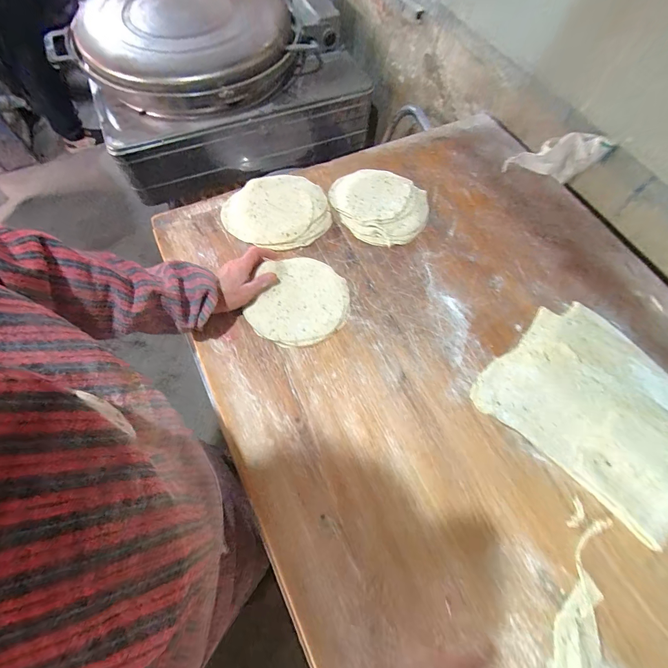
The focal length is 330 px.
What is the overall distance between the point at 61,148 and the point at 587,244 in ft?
8.990

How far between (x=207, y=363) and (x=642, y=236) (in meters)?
0.837

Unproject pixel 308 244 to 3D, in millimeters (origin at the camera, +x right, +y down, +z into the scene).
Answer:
(-48, -165, 605)

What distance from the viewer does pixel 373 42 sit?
114.6 cm

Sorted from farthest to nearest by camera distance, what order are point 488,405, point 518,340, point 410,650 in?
1. point 518,340
2. point 488,405
3. point 410,650

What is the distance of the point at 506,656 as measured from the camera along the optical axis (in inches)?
15.01

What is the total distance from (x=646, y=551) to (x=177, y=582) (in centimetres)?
57.5

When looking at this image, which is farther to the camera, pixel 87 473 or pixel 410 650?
pixel 410 650

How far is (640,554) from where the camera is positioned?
1.415 feet

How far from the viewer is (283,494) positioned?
435 millimetres

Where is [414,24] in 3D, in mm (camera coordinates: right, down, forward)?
(210, -806, 858)

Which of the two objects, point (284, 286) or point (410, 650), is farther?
point (284, 286)

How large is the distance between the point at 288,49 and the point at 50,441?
1.242 meters

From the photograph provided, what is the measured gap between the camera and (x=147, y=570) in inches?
7.00

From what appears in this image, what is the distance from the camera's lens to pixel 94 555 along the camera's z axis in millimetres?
162

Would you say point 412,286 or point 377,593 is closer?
point 377,593

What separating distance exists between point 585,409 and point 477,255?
307 millimetres

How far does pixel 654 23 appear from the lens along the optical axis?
0.500 meters

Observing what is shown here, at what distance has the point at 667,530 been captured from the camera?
1.417ft

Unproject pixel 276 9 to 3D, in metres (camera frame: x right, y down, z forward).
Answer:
(-0.179, -1.015, 1.031)

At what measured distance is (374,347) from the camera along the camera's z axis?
53.0cm

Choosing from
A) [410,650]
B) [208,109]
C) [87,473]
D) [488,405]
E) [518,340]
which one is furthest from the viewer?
[208,109]

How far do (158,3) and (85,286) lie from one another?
1.453m
